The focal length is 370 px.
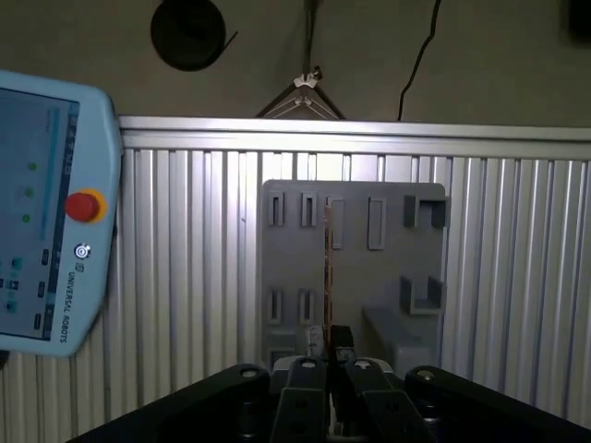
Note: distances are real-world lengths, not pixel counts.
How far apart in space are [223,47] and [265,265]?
3.340 feet

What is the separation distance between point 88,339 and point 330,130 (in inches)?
14.61

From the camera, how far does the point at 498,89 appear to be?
47.58 inches

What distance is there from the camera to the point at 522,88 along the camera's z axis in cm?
121.2

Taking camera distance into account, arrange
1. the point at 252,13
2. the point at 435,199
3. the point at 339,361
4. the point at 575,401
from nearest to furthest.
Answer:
the point at 339,361 < the point at 435,199 < the point at 575,401 < the point at 252,13

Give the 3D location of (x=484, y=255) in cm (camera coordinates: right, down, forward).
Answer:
(22.1, 3.5, 42.6)

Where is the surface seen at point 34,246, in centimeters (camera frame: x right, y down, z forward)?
(-28.0, 2.3, 38.7)

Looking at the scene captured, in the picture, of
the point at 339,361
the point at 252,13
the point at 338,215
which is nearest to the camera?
the point at 339,361

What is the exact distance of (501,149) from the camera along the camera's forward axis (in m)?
0.42

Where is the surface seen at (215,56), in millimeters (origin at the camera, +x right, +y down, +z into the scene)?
(-263, -551, 1185)

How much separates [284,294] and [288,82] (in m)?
0.95

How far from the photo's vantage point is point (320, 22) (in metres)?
1.17

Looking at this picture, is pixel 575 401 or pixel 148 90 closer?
pixel 575 401

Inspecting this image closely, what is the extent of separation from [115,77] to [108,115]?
39.10 inches

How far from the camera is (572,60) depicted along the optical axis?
1.21m

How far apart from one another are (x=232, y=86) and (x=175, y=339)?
3.198 ft

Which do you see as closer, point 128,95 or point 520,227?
point 520,227

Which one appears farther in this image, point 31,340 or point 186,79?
point 186,79

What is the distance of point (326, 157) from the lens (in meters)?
0.41

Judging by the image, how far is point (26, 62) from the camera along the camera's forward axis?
3.921 ft

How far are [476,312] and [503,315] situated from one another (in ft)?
0.11

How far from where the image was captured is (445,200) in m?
0.38

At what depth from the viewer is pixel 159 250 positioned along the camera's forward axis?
41.8 cm
